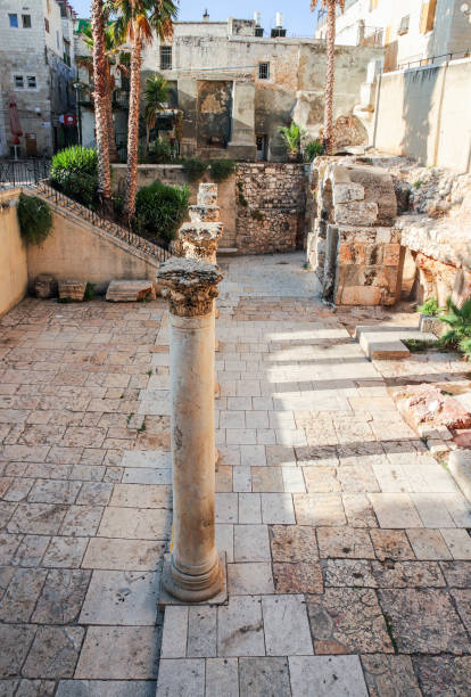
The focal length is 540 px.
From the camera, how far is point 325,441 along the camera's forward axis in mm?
7336

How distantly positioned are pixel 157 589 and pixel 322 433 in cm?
346

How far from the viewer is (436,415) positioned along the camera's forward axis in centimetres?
754

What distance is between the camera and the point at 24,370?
31.0ft

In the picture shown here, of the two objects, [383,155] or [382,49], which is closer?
[383,155]

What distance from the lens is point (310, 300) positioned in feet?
47.1

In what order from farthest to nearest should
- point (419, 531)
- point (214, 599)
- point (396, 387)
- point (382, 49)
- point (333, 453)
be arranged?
1. point (382, 49)
2. point (396, 387)
3. point (333, 453)
4. point (419, 531)
5. point (214, 599)

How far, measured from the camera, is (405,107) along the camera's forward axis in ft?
54.1

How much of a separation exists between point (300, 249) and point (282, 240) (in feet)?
3.19

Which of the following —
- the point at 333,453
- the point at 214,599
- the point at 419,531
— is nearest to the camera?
the point at 214,599

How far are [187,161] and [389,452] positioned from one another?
16863 millimetres

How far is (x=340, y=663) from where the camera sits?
4.14m

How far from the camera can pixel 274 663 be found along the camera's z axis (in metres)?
4.12

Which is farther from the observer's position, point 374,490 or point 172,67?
point 172,67

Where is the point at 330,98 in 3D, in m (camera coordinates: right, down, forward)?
(3.61, -9.50, 20.53)

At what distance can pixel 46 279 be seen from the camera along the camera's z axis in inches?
548

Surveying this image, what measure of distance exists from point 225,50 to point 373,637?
1140 inches

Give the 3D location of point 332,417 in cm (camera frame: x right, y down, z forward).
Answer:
(144, 102, 799)

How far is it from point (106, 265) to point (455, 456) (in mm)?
10294

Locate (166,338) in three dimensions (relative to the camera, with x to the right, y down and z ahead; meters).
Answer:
(-1.43, -0.20, 11.23)

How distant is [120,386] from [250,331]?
373 cm

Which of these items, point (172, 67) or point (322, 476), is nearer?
point (322, 476)

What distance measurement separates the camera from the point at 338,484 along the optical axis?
6379 millimetres
